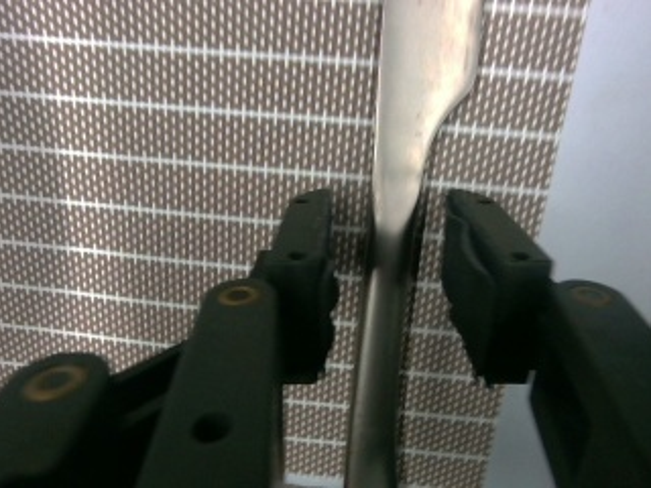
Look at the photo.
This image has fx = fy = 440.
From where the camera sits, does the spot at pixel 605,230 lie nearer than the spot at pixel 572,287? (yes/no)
No.
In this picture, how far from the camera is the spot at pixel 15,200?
0.131 m.
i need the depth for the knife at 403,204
0.099 m.
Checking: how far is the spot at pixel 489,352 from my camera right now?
0.074 m.
